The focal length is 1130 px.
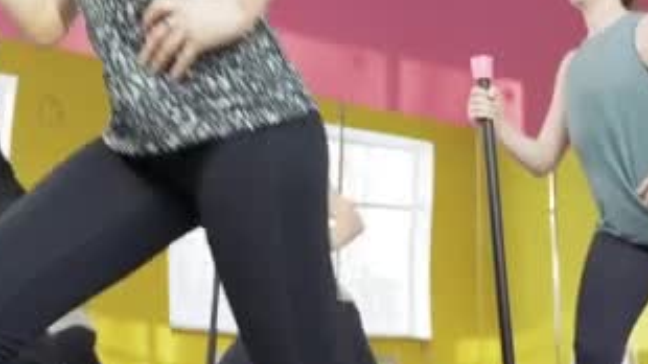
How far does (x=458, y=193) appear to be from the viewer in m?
4.73

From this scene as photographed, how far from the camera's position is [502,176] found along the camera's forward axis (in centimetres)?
501

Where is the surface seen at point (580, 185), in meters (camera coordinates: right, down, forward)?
(1.15, 0.02, 5.00)

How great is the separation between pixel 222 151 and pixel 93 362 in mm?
1494

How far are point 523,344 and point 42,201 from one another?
3767 mm

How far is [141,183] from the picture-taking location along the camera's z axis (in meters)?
1.21

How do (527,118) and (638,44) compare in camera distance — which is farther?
(527,118)

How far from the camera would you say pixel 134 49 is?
1126mm

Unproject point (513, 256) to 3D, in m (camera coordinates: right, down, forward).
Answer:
(0.82, 0.33, 4.89)

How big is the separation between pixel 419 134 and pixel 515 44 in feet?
2.72

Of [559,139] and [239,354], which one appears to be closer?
[559,139]

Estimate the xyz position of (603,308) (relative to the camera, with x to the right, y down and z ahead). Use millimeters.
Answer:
(531, 242, 2123)

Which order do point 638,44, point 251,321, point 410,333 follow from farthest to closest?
point 410,333 → point 638,44 → point 251,321

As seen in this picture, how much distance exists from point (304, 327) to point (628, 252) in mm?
1227

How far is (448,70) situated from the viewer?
4899 millimetres

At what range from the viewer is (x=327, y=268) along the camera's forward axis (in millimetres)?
1129

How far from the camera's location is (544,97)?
522cm

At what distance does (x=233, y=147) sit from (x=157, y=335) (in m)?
2.86

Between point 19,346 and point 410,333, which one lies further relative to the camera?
point 410,333

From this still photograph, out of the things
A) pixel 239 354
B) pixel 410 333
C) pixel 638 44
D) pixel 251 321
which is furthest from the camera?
pixel 410 333

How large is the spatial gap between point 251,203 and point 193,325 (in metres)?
2.90

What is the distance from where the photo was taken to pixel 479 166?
4.83 metres

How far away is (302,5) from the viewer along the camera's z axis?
4506 mm
